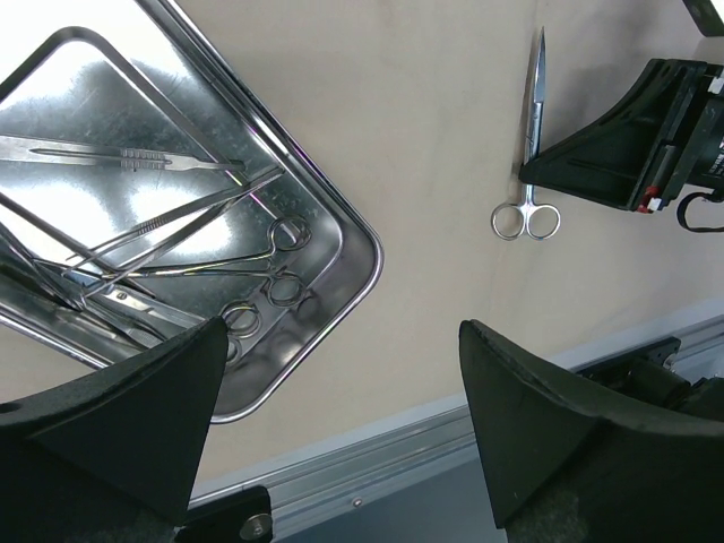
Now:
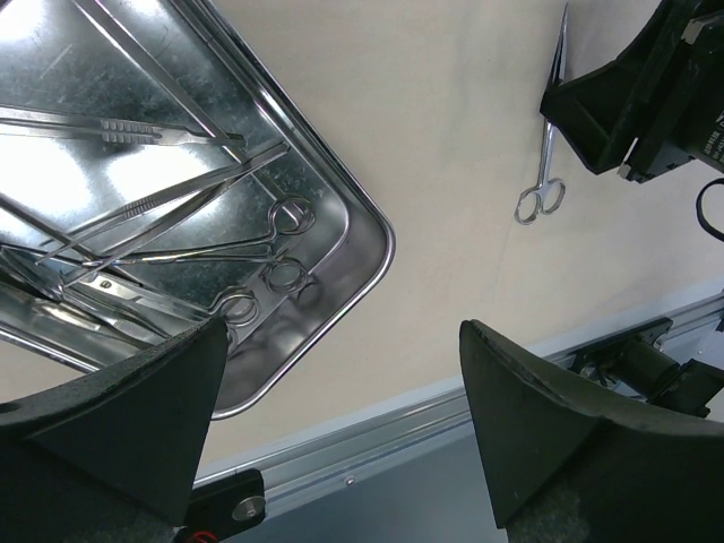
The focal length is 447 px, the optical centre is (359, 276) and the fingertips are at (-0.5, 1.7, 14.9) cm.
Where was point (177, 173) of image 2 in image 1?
[185, 195]
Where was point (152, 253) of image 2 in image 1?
[162, 268]
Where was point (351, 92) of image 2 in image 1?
[339, 122]
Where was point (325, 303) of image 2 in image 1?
[322, 315]
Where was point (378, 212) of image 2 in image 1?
[367, 227]
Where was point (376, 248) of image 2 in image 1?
[366, 261]
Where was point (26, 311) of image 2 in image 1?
[52, 318]
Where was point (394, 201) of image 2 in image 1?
[384, 220]
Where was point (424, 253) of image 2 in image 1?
[417, 269]
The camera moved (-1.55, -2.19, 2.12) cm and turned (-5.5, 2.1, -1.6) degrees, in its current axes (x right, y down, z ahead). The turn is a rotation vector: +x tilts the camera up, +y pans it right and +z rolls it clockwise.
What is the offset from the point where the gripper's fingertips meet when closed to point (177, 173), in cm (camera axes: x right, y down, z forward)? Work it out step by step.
Same point in image 1: (185, 195)
Lens distortion: small
Without the rotation = (185, 195) rotated by (5.5, -2.1, 1.6) degrees = (165, 143)
Parallax in y = 143 - 173 = -30 px
Pixels from centre = 143 - 276 = -133 px
Depth = (focal length · move down - pixels from centre · move ahead) / parallax = (447 · (-2.19) - (-133) · 2.12) / (-30) = (-978.93 - (-281.96)) / (-30) = -696.97 / (-30) = 23.2 cm
Right of the camera ≈ -9.6 cm
Down from the camera ≈ -5.4 cm
Offset = (right, down, depth) - fingertips = (-9.6, -5.4, 23.2) - (-0.5, 1.7, 14.9) = (-9.1, -7.1, 8.3) cm
Between the fingers? no
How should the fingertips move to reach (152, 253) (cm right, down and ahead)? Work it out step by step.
Same point in image 1: (162, 268)
Lens distortion: small
Without the rotation = (162, 268) rotated by (5.5, -2.1, 1.6) degrees = (142, 218)
Parallax in y = 218 - 253 = -35 px
Pixels from centre = 218 - 276 = -58 px
Depth = (focal length · move down - pixels from centre · move ahead) / parallax = (447 · (-2.19) - (-58) · 2.12) / (-35) = (-978.93 - (-122.96)) / (-35) = -855.97 / (-35) = 24.5 cm
Right of the camera ≈ -11.5 cm
Down from the camera ≈ -1.3 cm
Offset = (right, down, depth) - fingertips = (-11.5, -1.3, 24.5) - (-0.5, 1.7, 14.9) = (-11.0, -3.0, 9.6) cm
Between the fingers? no
